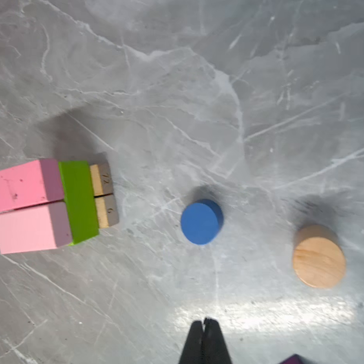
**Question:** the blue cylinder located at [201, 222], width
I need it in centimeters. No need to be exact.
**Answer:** 3 centimeters.

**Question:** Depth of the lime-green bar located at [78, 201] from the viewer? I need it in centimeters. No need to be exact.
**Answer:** 21 centimeters.

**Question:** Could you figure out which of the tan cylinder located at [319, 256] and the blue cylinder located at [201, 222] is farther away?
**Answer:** The blue cylinder.

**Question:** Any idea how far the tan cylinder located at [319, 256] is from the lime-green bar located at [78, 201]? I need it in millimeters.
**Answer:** 177 millimeters.

